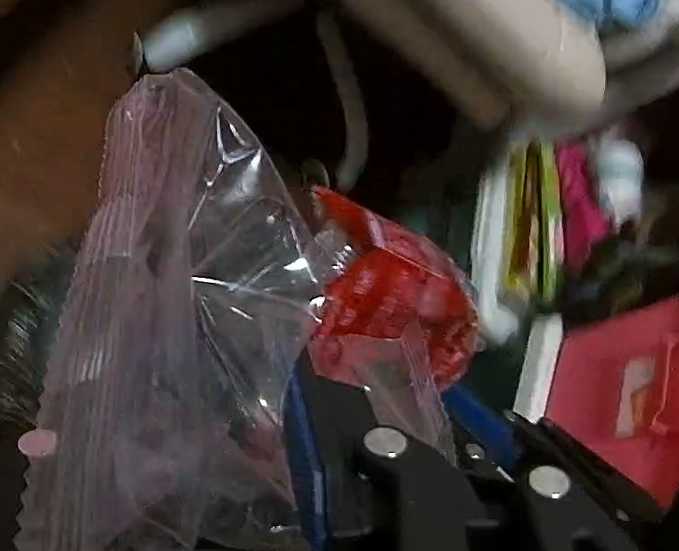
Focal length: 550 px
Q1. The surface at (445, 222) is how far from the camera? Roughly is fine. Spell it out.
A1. Eighty-three centimetres.

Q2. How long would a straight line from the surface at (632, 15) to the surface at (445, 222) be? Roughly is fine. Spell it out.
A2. Forty-one centimetres.

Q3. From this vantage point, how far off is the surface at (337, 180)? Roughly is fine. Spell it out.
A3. Eighty-four centimetres.

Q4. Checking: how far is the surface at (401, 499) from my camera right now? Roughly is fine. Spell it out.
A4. Seven centimetres.

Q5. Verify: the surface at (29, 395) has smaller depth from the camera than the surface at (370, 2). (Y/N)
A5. Y.

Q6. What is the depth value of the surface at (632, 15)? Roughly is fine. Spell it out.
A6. Fifty-eight centimetres.

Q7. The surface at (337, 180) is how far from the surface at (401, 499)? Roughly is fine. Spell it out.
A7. Seventy-nine centimetres.

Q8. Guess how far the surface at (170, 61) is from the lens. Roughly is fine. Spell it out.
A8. Sixty-five centimetres.

